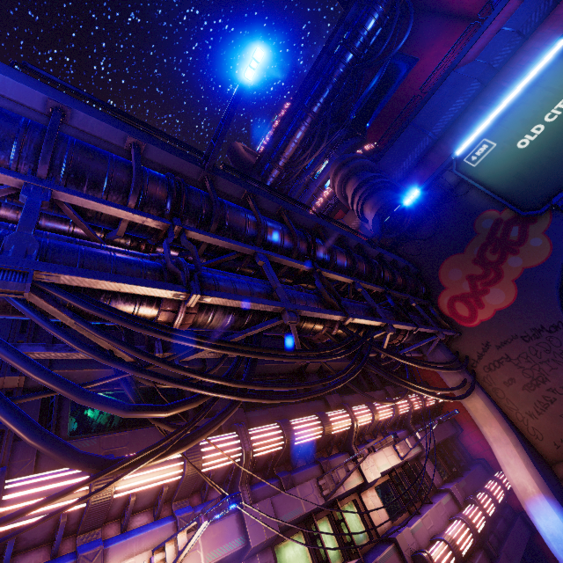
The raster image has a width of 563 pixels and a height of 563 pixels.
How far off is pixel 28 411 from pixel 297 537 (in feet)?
25.3

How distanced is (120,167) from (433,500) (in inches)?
632

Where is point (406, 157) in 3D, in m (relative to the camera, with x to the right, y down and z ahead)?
(9.64, -9.58, 21.66)

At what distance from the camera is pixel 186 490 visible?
6.67 meters

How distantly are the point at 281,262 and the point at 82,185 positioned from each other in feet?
17.5

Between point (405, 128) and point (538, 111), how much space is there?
29.8 feet

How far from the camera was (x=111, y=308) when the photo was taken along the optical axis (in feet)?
15.5

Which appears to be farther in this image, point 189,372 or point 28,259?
point 189,372

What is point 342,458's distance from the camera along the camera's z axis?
10383mm

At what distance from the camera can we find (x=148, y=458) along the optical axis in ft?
12.3

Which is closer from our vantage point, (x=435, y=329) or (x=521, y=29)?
(x=435, y=329)

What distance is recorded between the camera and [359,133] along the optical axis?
38750 millimetres

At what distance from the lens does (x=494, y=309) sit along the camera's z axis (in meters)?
14.8

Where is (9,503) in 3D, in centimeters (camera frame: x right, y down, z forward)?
(-448, 365, 463)

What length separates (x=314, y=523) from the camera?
800 cm

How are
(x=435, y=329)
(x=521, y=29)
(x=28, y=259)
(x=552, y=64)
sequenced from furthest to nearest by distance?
(x=521, y=29) > (x=552, y=64) > (x=435, y=329) > (x=28, y=259)

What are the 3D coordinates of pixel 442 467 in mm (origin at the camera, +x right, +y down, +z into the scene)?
(8109, 9398, 14219)

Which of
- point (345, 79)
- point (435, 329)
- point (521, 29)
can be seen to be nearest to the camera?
point (435, 329)

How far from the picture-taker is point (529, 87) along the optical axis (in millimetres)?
14812

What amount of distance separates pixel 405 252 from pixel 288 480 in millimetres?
14927

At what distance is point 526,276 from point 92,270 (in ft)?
59.1

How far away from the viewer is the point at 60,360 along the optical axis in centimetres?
705

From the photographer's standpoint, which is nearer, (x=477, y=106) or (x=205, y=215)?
(x=205, y=215)
